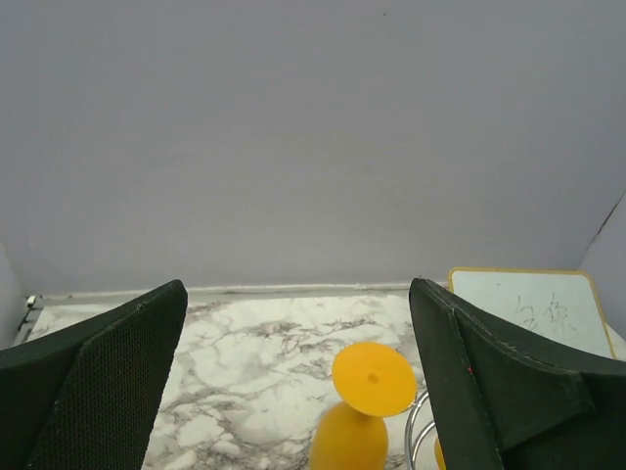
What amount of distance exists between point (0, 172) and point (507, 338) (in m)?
0.694

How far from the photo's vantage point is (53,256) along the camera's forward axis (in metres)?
0.645

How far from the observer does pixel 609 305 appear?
86.0 centimetres

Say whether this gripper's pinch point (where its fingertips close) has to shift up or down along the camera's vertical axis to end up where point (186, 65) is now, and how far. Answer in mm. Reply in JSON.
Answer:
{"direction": "up", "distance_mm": 256}

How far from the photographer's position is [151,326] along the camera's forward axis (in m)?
0.116

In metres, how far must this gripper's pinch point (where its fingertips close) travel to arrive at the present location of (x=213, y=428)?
0.459

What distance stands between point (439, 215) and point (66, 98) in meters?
0.651

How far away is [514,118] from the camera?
66.8 centimetres

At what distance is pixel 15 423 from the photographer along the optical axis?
2.50 inches

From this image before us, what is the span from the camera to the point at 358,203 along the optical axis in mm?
707

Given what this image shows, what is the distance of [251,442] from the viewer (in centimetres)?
51.1

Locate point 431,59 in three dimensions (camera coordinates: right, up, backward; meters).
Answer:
(0.175, 0.274, -0.578)

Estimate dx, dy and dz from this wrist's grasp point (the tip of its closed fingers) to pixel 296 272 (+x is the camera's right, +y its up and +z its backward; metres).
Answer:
(-0.033, -0.047, -0.627)

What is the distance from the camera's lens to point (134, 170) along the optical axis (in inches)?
23.22

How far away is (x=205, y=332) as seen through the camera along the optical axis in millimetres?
652

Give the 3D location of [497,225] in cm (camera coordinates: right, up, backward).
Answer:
(38.4, 3.1, -81.1)

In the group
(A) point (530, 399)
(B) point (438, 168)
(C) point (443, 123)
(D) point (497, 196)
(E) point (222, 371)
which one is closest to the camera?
(A) point (530, 399)

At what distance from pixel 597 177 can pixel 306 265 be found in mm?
629

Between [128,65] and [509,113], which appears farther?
[509,113]

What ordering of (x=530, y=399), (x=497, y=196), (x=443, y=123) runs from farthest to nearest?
1. (x=497, y=196)
2. (x=443, y=123)
3. (x=530, y=399)

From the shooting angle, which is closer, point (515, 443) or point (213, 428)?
point (515, 443)

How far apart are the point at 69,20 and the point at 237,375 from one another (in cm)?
52.5

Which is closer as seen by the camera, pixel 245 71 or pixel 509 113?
pixel 245 71

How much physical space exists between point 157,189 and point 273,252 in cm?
23.5

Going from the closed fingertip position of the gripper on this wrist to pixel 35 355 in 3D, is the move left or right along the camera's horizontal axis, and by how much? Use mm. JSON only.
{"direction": "left", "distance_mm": 48}

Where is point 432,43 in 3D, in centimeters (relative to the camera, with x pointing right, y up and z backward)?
(17.3, 29.2, -56.5)

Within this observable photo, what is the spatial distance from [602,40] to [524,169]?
0.758ft
